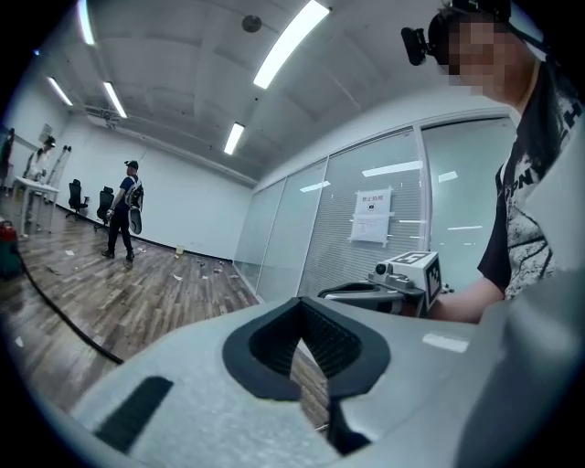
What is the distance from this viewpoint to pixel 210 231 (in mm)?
3743

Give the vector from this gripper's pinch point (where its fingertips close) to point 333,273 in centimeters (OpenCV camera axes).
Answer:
(32.4, 34.2, 115.2)

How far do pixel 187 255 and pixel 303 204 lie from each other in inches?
141.07

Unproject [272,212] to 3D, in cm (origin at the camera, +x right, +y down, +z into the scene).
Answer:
(-49.6, -38.6, 266.1)

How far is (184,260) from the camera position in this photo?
2800 millimetres

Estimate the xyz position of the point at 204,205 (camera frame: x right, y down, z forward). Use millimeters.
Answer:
(-2776, -800, 3594)

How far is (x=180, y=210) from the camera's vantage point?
10.529 ft

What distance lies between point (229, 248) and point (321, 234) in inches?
140.07

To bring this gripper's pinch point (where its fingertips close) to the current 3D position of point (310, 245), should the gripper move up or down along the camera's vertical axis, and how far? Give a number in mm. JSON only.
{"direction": "down", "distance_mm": 102}

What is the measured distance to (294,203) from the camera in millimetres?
2105

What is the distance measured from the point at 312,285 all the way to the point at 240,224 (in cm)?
356.6

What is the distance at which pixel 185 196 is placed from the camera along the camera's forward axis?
10.666 ft

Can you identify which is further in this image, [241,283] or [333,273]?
[241,283]

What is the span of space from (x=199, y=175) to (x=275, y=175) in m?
2.447

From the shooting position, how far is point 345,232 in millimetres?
1276

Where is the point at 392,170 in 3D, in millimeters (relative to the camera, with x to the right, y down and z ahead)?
(842, -553, 1036)

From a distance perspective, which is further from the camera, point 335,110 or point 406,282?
point 335,110

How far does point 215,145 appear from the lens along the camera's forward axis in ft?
9.487

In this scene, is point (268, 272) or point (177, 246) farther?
point (177, 246)

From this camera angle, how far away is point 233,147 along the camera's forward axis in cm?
263.8

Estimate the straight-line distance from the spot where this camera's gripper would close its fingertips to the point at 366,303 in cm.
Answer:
7.3

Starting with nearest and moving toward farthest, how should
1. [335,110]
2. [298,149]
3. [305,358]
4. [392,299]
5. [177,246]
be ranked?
[392,299]
[305,358]
[335,110]
[298,149]
[177,246]

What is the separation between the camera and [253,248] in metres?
2.981

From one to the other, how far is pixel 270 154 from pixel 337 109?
2.450 metres

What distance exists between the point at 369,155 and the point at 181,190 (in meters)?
4.537

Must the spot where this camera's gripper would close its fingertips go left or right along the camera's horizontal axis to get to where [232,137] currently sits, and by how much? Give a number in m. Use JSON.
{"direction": "left", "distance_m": 1.317}

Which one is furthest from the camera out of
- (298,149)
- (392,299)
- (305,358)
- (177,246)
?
(177,246)
